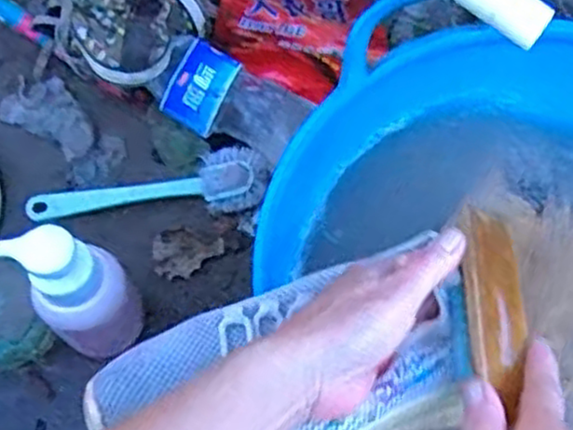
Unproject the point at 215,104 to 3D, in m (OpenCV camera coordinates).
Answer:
(-0.062, -0.098, 0.671)

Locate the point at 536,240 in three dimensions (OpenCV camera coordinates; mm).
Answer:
(187, 19, 528)

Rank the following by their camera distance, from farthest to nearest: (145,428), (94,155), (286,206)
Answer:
(94,155) > (286,206) > (145,428)

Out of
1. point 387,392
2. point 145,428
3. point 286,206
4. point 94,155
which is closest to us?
point 145,428

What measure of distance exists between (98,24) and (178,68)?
76 millimetres

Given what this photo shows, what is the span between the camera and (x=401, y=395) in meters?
0.36

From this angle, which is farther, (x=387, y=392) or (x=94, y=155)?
(x=94, y=155)

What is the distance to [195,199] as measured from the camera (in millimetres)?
671

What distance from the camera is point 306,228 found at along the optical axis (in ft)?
1.75

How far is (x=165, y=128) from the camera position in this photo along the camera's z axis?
71.3cm

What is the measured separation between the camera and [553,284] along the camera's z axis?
0.50 m

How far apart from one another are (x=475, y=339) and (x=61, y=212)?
436mm

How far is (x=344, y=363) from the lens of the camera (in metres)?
0.32

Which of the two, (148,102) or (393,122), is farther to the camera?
(148,102)

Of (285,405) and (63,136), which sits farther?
(63,136)

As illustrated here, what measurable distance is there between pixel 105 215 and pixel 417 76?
1.020 feet

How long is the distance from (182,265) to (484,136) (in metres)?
0.28

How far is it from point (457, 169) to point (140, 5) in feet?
0.95

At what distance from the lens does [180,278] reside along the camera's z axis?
649 millimetres

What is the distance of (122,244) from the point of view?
67.0cm

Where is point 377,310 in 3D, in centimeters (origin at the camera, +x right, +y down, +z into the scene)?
(4.2, 4.4, 33.2)

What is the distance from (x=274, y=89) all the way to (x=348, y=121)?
0.16 metres

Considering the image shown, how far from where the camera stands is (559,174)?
571 millimetres
